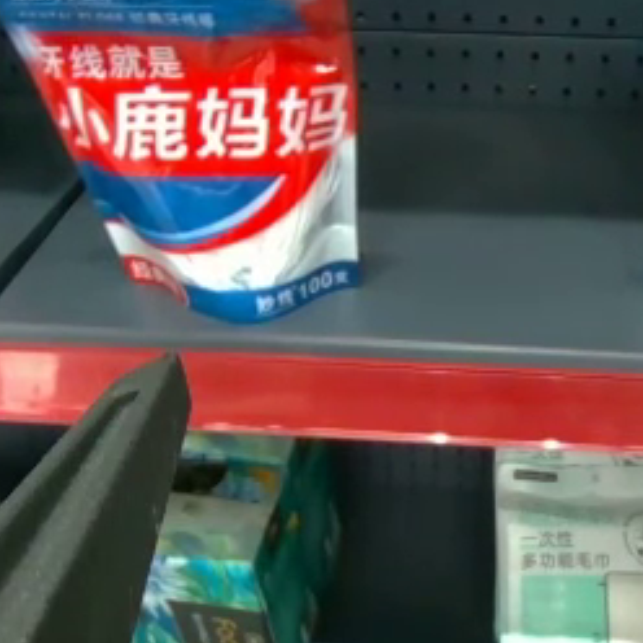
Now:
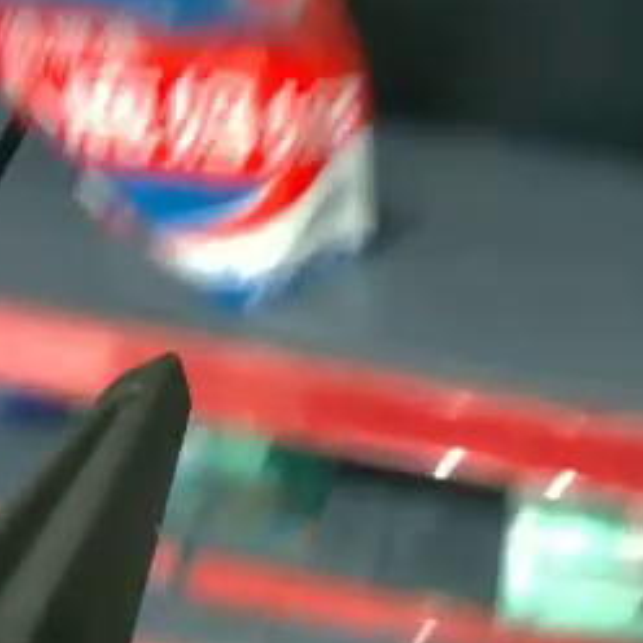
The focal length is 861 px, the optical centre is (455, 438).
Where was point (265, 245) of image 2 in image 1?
[270, 252]
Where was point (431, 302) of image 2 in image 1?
[415, 306]
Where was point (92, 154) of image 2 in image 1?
[129, 169]
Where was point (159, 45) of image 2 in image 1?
[191, 63]
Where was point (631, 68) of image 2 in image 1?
[552, 165]
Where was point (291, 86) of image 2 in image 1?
[295, 91]
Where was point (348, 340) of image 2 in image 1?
[345, 335]
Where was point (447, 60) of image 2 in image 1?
[404, 170]
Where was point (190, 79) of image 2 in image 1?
[219, 84]
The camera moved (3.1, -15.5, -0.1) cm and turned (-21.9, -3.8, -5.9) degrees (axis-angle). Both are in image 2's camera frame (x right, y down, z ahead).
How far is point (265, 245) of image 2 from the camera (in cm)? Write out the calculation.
Same point in image 1: (270, 252)
Lens distortion: small
Corrected for the turn = (270, 252) rotated by (21.9, 3.8, 5.9) degrees = (344, -159)
Parallax in y = -159 - 245 = -404 px
Pixels from centre = -159 - 438 = -597 px
Depth = (focal length * move down - pixels from centre * move ahead) / parallax = (861 * (-15.5) - (-597) * (-0.1)) / (-404) = (-13345.5 - 59.7) / (-404) = -13405.2 / (-404) = 33.2 cm
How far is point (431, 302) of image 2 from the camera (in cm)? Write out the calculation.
Same point in image 1: (415, 306)
Lens distortion: small
Corrected for the turn = (415, 306) rotated by (21.9, 3.8, 5.9) degrees = (506, -72)
Parallax in y = -72 - 302 = -374 px
Pixels from centre = -72 - 438 = -510 px
Depth = (focal length * move down - pixels from centre * move ahead) / parallax = (861 * (-15.5) - (-510) * (-0.1)) / (-374) = (-13345.5 - 51) / (-374) = -13396.5 / (-374) = 35.8 cm
